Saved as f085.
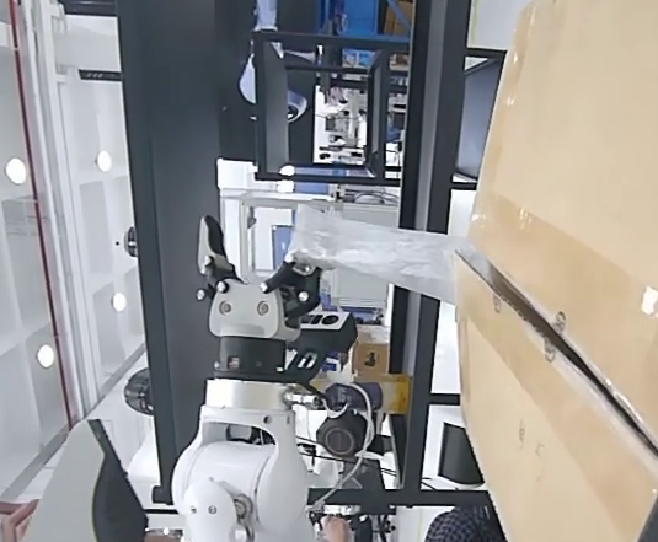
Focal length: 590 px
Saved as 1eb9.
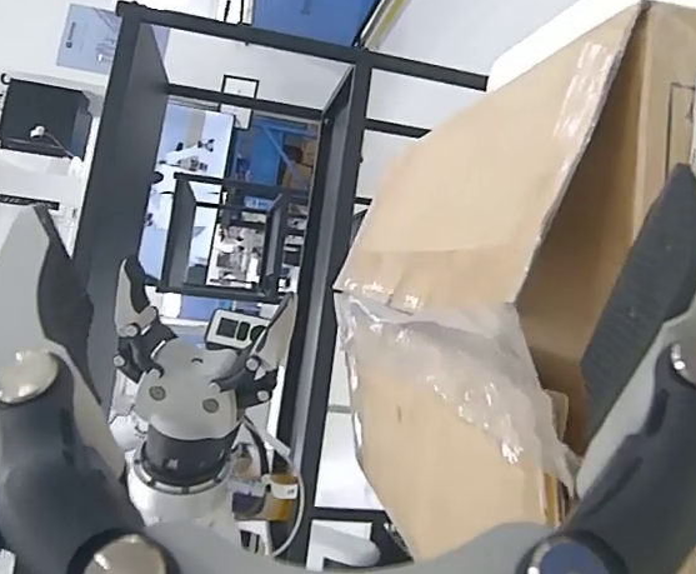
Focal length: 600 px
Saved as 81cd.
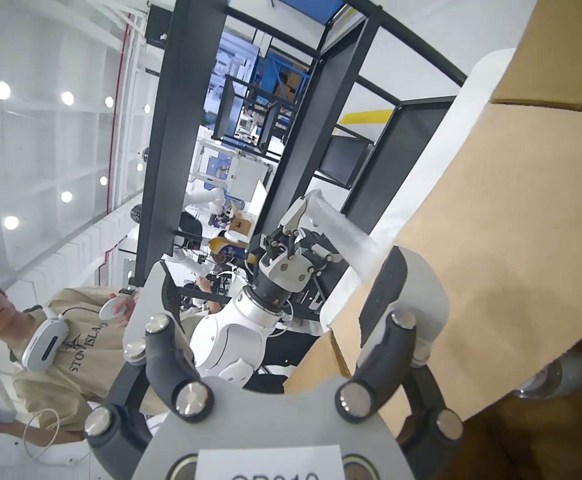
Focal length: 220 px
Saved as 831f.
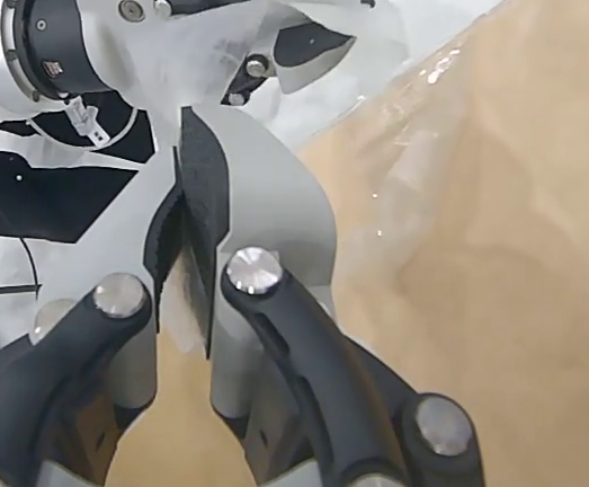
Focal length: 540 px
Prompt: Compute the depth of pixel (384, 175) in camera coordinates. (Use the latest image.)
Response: approximately 18.2 cm

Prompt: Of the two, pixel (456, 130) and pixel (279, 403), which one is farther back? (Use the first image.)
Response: pixel (456, 130)

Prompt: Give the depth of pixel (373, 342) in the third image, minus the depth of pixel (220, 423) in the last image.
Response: -13.4 cm

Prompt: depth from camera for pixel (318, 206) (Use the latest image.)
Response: approximately 10.1 cm

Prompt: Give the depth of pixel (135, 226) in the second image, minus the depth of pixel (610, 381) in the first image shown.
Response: 88.0 cm

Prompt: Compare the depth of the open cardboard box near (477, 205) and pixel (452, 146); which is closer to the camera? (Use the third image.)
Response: the open cardboard box near (477, 205)

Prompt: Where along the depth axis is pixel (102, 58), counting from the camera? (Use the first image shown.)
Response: approximately 554.8 cm

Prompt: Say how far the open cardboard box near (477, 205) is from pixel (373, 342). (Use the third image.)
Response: approximately 11.9 cm

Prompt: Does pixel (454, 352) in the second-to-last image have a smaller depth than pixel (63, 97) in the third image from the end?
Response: yes

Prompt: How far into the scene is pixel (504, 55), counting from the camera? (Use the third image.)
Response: approximately 27.7 cm

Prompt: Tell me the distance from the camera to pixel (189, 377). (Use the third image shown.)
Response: approximately 6.4 cm

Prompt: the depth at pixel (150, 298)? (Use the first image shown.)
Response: approximately 75.6 cm

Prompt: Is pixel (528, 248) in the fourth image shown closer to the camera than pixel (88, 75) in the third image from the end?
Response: yes

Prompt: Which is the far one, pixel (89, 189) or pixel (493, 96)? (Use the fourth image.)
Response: pixel (89, 189)

